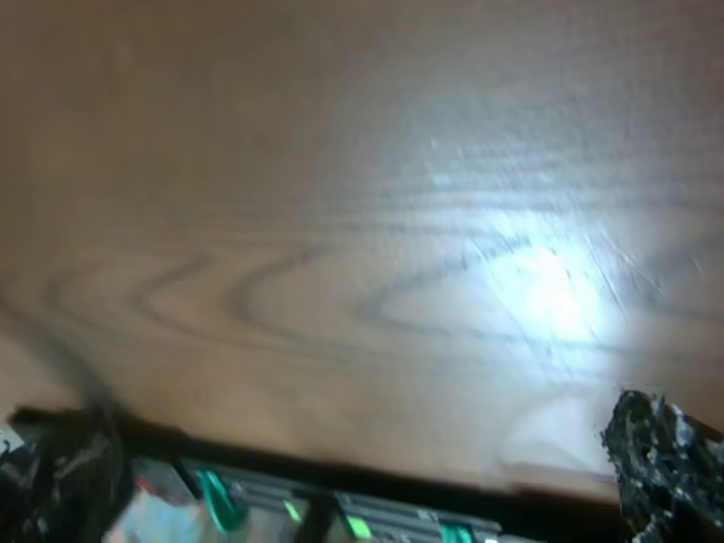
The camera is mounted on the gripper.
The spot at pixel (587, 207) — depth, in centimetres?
20.8 centimetres

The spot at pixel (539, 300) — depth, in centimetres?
24.2 centimetres

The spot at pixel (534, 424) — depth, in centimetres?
29.0 centimetres

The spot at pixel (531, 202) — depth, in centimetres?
21.5 centimetres

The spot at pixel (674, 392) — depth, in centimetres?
24.3 centimetres

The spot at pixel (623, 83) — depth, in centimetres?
17.8 centimetres

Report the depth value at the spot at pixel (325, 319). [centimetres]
30.6 centimetres

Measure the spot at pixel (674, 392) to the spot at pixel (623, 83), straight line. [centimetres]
15.5 centimetres

